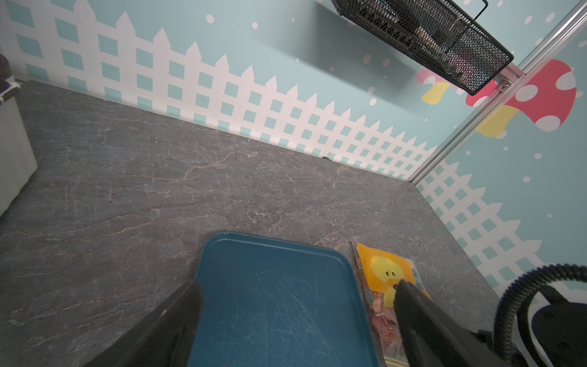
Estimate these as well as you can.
**Question:** Is it the spot at pixel <509, 203> or the spot at pixel <494, 58> that's closer to the camera?
**Answer:** spot at pixel <494, 58>

**Question:** In this image, is the spot at pixel <475, 210> over 200cm away from the camera? (yes/no)
**Answer:** no

**Question:** What's the distance to the spot at pixel <187, 130> from the camera position? Report lengths in centimetres.
**Answer:** 46.9

**Question:** How far off is the spot at pixel <365, 297> from whoever took this picture? Report lengths in centimetres.
**Answer:** 37.6

**Question:** Depth reading at the spot at pixel <54, 127>? Report lengths in centimetres.
**Answer:** 33.5

**Question:** From the camera, how far is the spot at pixel <322, 226>? Report lengths in centimetres.
**Answer:** 45.2

